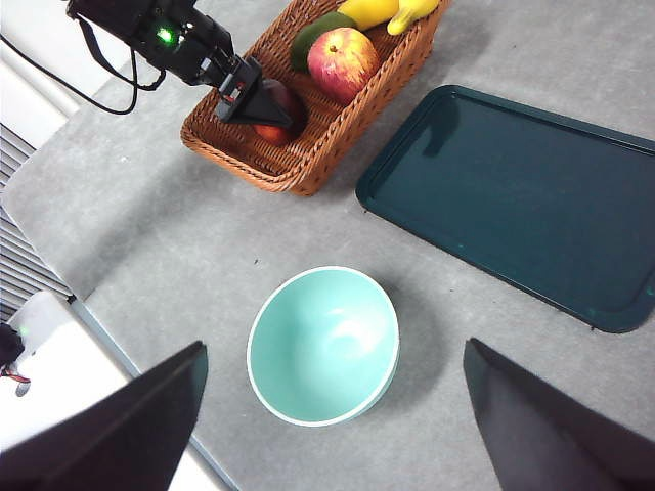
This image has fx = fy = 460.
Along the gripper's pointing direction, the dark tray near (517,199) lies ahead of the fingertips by 27.9cm.
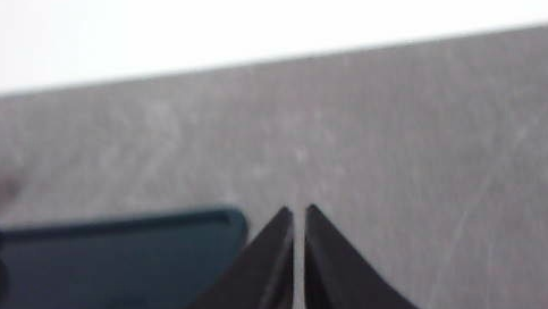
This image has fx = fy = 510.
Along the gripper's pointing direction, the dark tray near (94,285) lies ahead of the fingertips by 20.2cm.
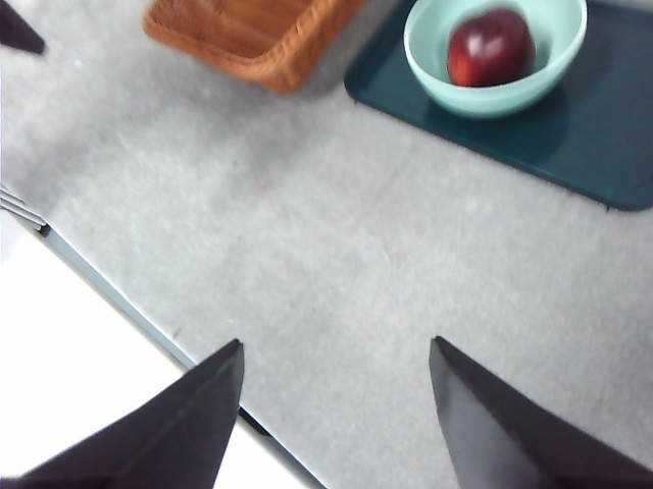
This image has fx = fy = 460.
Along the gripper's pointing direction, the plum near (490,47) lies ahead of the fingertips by 23.8cm.
